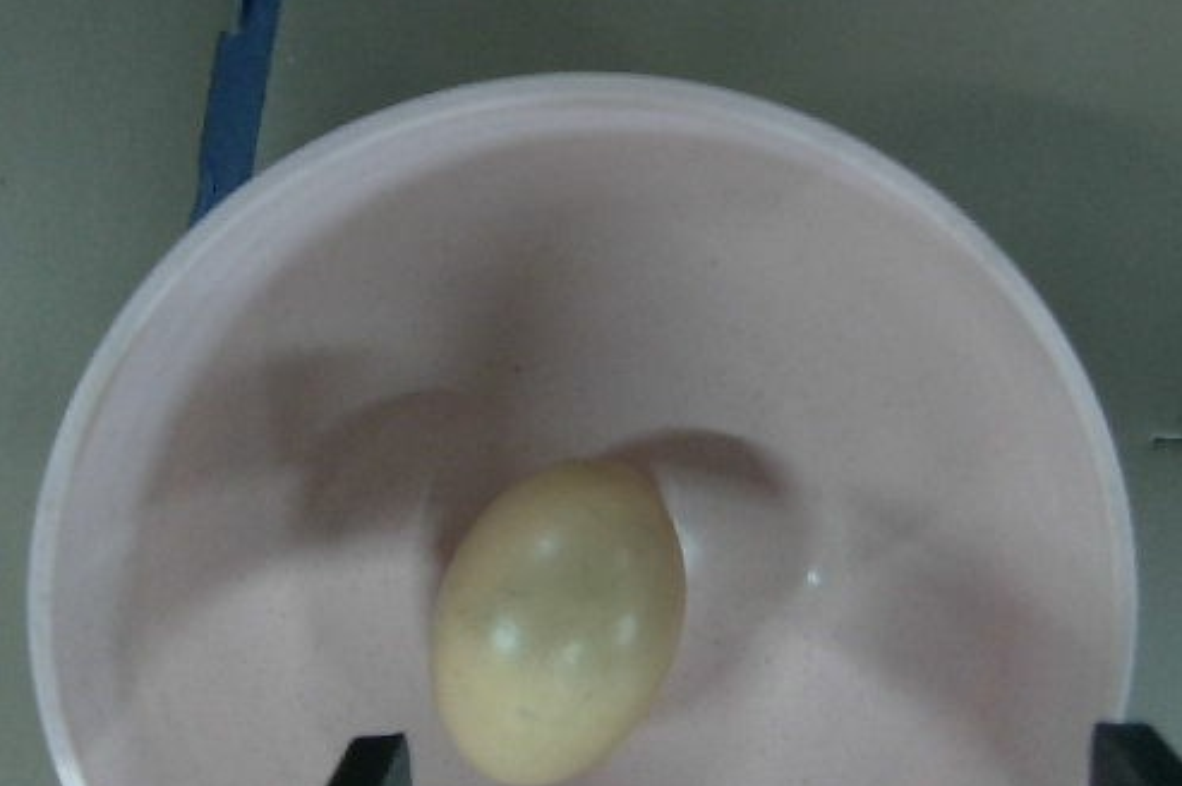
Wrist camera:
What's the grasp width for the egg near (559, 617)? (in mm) Around 42 mm across.
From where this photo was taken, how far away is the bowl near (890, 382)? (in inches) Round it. About 8 in.
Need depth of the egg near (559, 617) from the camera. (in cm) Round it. The depth is 18 cm.
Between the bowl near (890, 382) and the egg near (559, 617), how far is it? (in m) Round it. Roughly 0.07 m.
